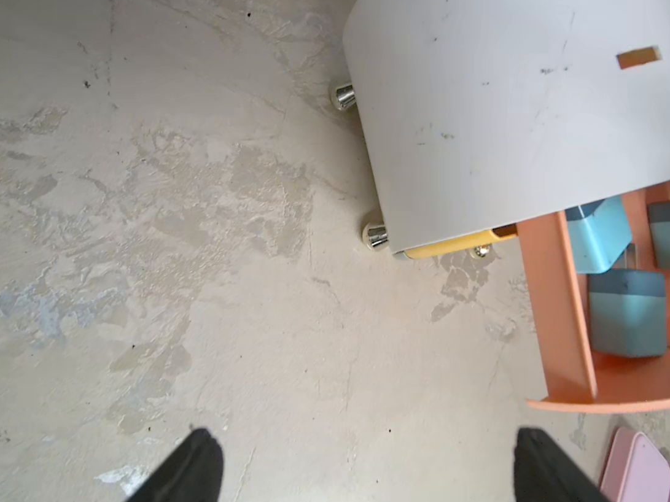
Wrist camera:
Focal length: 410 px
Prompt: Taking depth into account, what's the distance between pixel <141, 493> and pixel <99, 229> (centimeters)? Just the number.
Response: 25.0

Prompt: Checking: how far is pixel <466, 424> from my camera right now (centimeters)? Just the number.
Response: 40.4

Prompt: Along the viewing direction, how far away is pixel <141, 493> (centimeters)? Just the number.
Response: 8.1

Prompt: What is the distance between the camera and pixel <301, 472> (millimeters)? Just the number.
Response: 333

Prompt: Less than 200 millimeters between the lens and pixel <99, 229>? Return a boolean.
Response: false

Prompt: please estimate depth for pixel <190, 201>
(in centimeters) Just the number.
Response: 31.7

